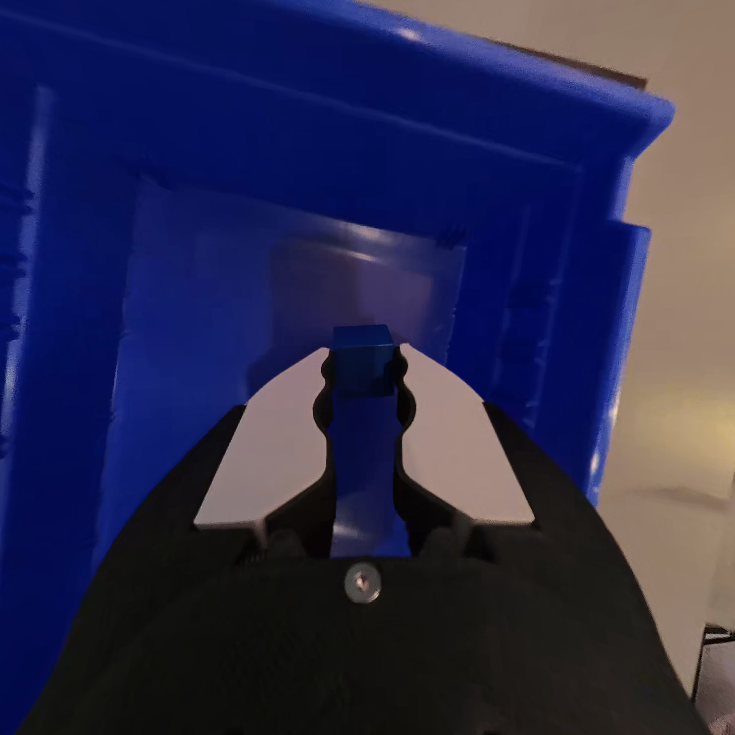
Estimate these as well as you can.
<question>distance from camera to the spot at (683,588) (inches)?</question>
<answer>8.9 inches</answer>
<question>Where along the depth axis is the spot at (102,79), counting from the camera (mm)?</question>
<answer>105 millimeters</answer>
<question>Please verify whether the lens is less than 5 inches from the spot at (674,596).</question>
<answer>no</answer>
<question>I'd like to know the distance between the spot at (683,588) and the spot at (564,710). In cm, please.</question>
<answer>30.4 centimeters</answer>
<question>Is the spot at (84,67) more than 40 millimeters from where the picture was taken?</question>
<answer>yes</answer>
